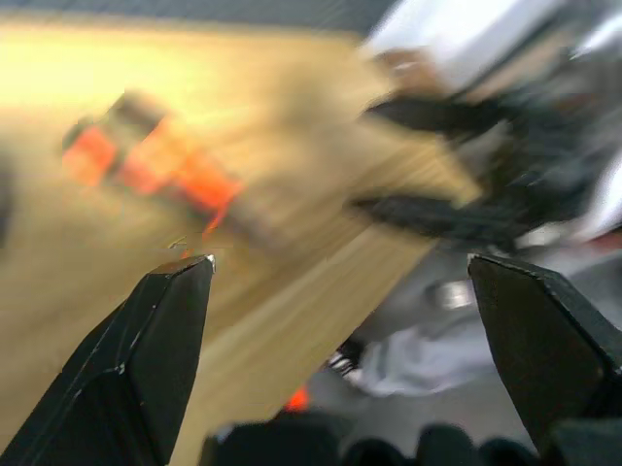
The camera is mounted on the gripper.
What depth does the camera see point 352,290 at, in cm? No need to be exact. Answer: ~31 cm
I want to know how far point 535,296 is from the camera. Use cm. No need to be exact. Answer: ~8 cm
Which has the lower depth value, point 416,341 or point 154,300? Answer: point 154,300
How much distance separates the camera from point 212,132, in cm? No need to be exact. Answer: ~29 cm
